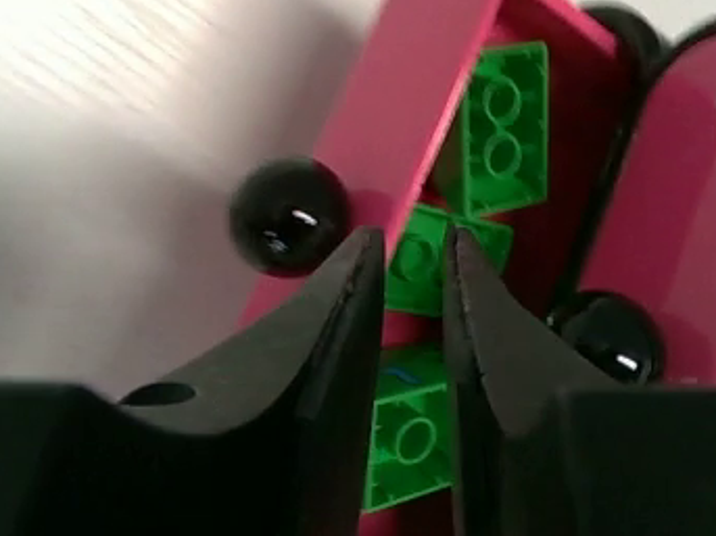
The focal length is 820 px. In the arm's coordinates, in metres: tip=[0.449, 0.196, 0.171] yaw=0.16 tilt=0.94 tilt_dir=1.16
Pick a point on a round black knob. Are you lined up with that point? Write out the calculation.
Round black knob: pixel (291, 209)
Spot straight below the gripper: (277, 195)
Error right in the image ≈ 0.001 m
Error up in the image ≈ -0.003 m
Image right, in the arm's axes = (cos(yaw), sin(yaw)) = (cos(0.16), sin(0.16)) = (0.987, 0.159)
Image up, in the arm's axes = (-sin(yaw), cos(yaw)) = (-0.159, 0.987)
Move = error right × image right + error up × image up = 0.001 × (0.987, 0.159) + (-0.003) × (-0.159, 0.987) = (0.001, -0.003) m
New position = tip + move = (0.449, 0.196) + (0.001, -0.003) = (0.450, 0.193) m
Distance to move = √(0.001² + (-0.003)²) = 0.003 m
Lined up (within 0.02 m)? 0.003 < 0.02, so yes
